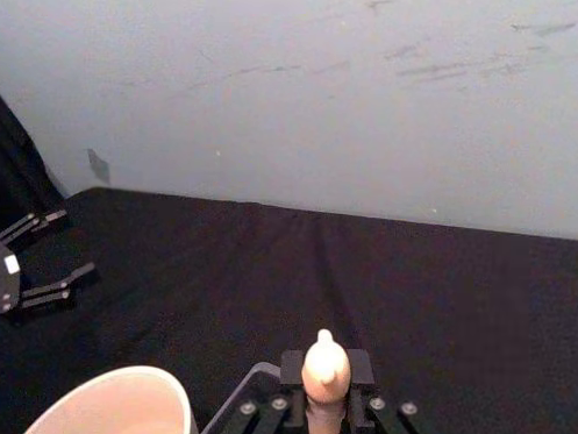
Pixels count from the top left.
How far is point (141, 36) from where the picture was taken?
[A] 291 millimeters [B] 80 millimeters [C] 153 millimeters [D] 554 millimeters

[D] 554 millimeters

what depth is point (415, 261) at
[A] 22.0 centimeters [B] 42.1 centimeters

[B] 42.1 centimeters

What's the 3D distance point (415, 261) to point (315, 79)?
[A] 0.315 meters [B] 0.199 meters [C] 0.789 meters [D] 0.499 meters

[B] 0.199 meters

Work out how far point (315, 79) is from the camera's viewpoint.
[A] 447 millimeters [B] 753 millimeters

[A] 447 millimeters

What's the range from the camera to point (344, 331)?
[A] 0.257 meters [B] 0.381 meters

[B] 0.381 meters

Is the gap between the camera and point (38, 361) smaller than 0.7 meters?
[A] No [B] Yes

[B] Yes

